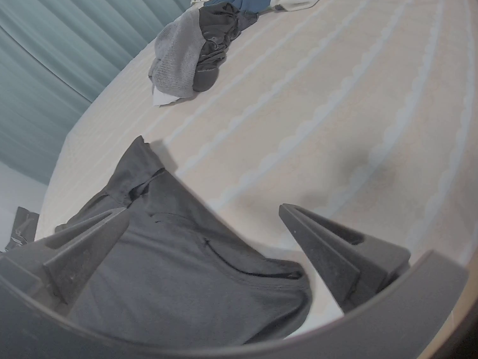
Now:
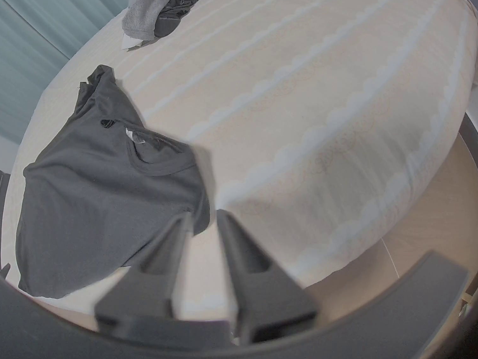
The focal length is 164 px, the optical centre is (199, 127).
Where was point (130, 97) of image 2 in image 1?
[181, 176]
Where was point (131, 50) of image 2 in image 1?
[165, 107]
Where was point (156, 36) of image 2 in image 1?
[195, 91]
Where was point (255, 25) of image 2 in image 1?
[322, 81]
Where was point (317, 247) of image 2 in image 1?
out of view
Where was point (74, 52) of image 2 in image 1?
[94, 94]
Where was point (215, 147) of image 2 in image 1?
hidden
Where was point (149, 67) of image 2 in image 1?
[197, 135]
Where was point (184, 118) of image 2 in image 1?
[270, 221]
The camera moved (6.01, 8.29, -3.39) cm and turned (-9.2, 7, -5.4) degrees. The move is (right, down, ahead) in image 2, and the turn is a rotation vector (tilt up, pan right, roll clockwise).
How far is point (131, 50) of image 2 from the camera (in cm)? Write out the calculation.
Same point in image 1: (165, 107)
Lens distortion: too large to triangulate
Depth by eye ≈ 38.3 cm
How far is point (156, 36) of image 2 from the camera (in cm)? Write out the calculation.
Same point in image 1: (195, 91)
Lens distortion: too large to triangulate
Depth by eye ≈ 34.1 cm
